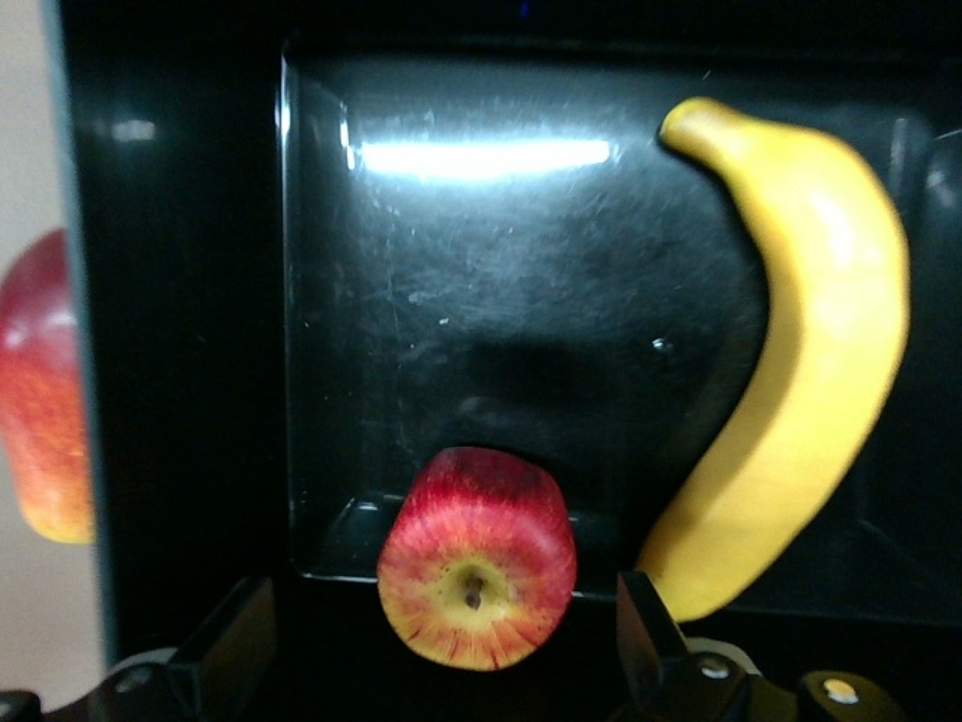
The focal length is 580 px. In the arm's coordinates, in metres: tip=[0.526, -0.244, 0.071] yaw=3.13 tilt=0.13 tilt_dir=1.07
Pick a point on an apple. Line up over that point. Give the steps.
Apple: pixel (475, 558)
Going straight down, the gripper lands at: (456, 553)
Gap right in the image: about 0.006 m
Gap up in the image: about -0.002 m
Image right, in the arm's axes = (cos(yaw), sin(yaw)) = (cos(3.13), sin(3.13)) = (-1.000, 0.012)
Image up, in the arm's axes = (-sin(yaw), cos(yaw)) = (-0.012, -1.000)
Move = gap right * image right + gap up * image up = 0.006 * (-1.000, 0.012) + (-0.002) * (-0.012, -1.000) = (-0.006, 0.002) m
New position = tip + move = (0.526, -0.244) + (-0.006, 0.002) = (0.520, -0.242) m
Length of the move = sqrt((-0.006)^2 + 0.002^2) = 0.006 m
Lined up before moving (within 0.02 m)? 0.006 < 0.02, so yes
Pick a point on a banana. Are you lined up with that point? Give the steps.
Banana: pixel (812, 346)
Going straight down, the gripper lands at: (456, 553)
Gap right in the image: about 0.116 m
Gap up in the image: about 0.059 m
Image right, in the arm's axes = (cos(yaw), sin(yaw)) = (cos(3.13), sin(3.13)) = (-1.000, 0.012)
Image up, in the arm's axes = (-sin(yaw), cos(yaw)) = (-0.012, -1.000)
Move = gap right * image right + gap up * image up = 0.116 * (-1.000, 0.012) + 0.059 * (-0.012, -1.000) = (-0.117, -0.058) m
New position = tip + move = (0.526, -0.244) + (-0.117, -0.058) = (0.409, -0.302) m
Length of the move = sqrt((-0.117)^2 + (-0.058)^2) = 0.131 m
Lined up (within 0.02 m)? 0.131 >= 0.02, so no
